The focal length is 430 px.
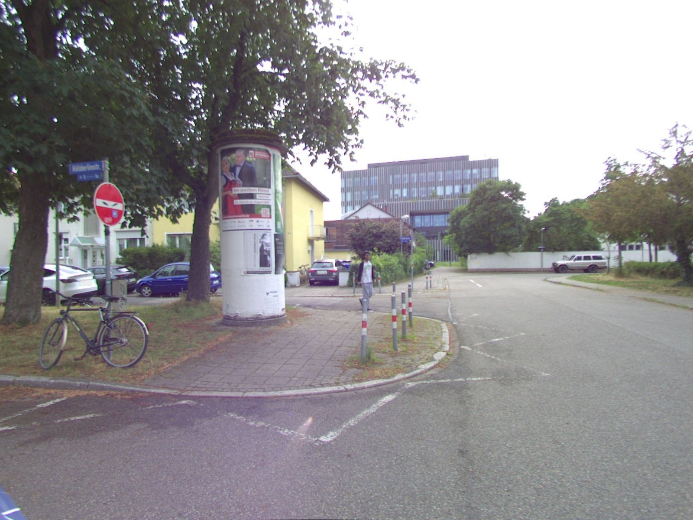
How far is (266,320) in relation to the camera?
29.3ft

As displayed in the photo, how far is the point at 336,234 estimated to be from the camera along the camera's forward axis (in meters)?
54.8

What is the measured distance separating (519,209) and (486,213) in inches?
213

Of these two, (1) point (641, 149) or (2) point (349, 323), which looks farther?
(1) point (641, 149)

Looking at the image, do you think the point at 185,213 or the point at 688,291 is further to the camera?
the point at 688,291

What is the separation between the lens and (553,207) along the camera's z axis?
51396 millimetres

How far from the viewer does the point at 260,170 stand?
8.87 m

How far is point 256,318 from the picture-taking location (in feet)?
28.8

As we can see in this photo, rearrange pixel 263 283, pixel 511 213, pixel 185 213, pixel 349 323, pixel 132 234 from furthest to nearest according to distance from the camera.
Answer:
1. pixel 511 213
2. pixel 132 234
3. pixel 185 213
4. pixel 349 323
5. pixel 263 283

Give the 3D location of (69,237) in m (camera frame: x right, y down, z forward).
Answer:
(-19.99, -1.57, 29.93)

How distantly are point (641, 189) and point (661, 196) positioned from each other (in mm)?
1818

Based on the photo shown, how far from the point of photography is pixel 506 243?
167 ft

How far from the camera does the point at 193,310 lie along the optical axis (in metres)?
10.8

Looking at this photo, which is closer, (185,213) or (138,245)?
(185,213)

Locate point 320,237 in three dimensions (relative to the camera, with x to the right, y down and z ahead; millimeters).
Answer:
(-1977, -1617, 32001)

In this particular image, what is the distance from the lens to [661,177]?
64.3ft

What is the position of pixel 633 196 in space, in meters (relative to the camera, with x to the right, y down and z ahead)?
(11.57, -2.49, 18.29)

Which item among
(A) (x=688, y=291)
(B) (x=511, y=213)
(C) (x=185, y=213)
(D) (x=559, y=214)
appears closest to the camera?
(C) (x=185, y=213)

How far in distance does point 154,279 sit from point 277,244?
13.6 m

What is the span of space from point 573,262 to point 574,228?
5275 millimetres

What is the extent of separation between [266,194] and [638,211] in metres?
16.5

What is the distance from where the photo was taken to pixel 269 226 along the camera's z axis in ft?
29.4

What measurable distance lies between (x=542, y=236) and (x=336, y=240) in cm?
2343
